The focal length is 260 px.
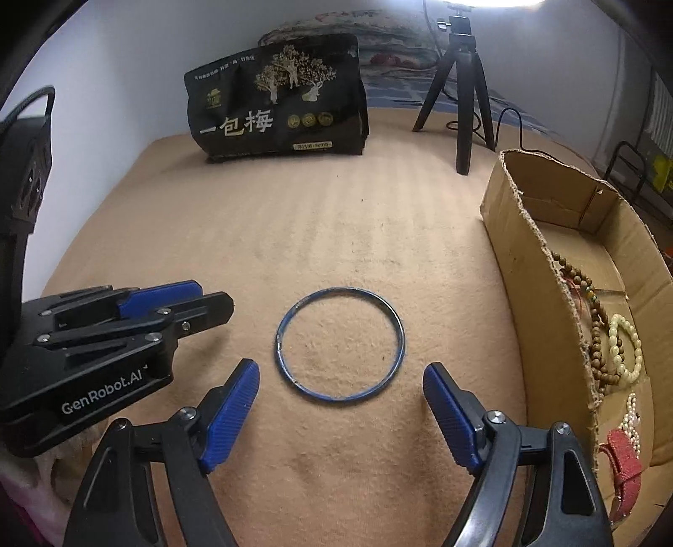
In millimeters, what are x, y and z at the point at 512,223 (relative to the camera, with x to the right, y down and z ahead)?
(101, -40, 122)

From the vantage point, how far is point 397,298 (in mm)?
154

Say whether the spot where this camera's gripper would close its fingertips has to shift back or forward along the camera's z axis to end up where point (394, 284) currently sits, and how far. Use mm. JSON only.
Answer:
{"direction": "forward", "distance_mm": 31}

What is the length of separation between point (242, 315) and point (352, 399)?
0.086 meters

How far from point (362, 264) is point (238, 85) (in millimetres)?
275

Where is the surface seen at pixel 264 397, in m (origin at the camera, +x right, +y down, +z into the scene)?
(-0.039, 0.056, 0.126)

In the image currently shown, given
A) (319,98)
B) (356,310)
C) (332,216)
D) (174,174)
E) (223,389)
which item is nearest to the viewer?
(223,389)

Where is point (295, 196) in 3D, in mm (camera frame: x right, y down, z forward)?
(-39, -89, 225)

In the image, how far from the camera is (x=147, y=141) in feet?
1.292

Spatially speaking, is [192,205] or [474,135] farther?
[474,135]

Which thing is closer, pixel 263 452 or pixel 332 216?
pixel 263 452

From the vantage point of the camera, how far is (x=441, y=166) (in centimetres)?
24.7

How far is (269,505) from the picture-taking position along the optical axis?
0.092 m

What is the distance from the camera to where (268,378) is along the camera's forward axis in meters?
0.132

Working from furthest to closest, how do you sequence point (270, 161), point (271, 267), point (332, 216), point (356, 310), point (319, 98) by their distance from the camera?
1. point (270, 161)
2. point (319, 98)
3. point (332, 216)
4. point (271, 267)
5. point (356, 310)

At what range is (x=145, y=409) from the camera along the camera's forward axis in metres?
0.122

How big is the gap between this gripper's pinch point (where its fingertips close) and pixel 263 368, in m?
0.044

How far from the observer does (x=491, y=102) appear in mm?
555

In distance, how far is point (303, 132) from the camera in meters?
0.254

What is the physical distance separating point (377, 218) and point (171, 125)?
2.090 feet

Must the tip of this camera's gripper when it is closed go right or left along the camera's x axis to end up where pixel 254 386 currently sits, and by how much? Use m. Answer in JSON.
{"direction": "left", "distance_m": 0.040}

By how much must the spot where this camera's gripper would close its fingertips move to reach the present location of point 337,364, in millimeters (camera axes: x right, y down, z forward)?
(-2, 2, 4)

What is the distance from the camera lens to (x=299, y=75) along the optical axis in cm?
20.7

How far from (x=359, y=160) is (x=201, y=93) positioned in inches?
9.26

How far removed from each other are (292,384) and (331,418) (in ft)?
0.089

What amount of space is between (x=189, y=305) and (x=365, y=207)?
155 mm

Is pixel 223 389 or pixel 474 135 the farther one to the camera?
pixel 474 135
